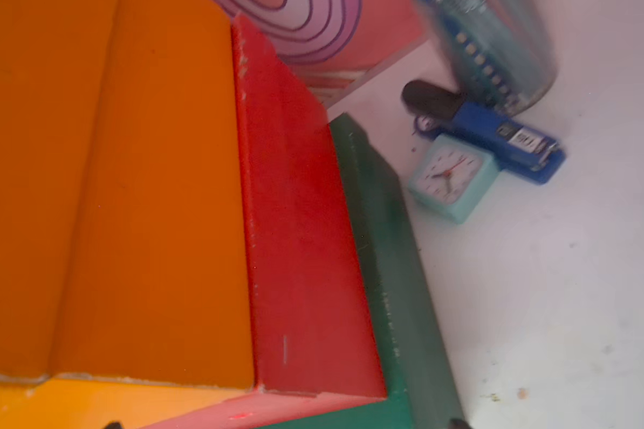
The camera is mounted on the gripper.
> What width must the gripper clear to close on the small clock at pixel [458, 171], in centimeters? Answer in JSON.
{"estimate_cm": 6.4}
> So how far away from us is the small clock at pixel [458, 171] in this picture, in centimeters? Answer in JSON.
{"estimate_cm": 34.7}
